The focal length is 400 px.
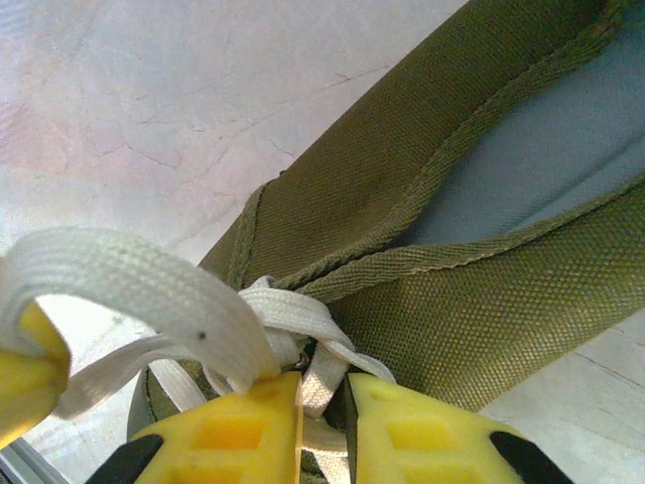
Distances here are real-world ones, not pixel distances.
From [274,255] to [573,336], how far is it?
0.082m

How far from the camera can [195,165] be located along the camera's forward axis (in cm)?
21.5

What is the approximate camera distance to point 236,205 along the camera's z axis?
0.196 metres

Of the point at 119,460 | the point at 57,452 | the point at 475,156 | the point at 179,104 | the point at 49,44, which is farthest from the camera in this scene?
the point at 49,44

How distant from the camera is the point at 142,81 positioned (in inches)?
9.82

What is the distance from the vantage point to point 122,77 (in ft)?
0.866

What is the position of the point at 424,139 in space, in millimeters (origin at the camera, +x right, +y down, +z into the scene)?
(28, -27, 103)

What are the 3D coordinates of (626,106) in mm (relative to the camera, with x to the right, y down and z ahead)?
(77, -34, 97)

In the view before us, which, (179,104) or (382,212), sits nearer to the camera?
(382,212)

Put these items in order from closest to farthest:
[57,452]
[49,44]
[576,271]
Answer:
1. [576,271]
2. [57,452]
3. [49,44]

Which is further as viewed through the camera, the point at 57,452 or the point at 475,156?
the point at 57,452

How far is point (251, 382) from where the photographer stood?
0.252 ft

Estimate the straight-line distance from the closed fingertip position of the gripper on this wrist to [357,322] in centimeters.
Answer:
1.8

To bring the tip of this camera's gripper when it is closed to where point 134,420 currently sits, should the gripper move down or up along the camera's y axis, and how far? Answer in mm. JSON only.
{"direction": "down", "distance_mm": 41}

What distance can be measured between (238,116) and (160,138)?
0.064m

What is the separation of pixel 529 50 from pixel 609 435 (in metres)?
0.106

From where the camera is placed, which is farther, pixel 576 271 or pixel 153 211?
pixel 153 211

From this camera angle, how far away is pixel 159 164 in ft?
0.766

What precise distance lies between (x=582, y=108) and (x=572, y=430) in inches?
3.54

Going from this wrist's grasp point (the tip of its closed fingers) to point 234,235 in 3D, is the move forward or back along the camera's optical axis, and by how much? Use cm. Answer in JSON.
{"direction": "forward", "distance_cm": 4.3}

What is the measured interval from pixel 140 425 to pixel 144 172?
0.146 m

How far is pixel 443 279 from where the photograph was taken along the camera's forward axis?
88mm

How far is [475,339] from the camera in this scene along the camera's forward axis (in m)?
0.085

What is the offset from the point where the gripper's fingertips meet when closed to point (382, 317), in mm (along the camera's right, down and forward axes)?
(14, -18, 1)

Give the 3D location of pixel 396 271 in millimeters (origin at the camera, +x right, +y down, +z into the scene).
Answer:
(18, 7, 92)

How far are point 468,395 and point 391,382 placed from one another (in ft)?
0.056

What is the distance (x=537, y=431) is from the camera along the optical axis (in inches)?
4.66
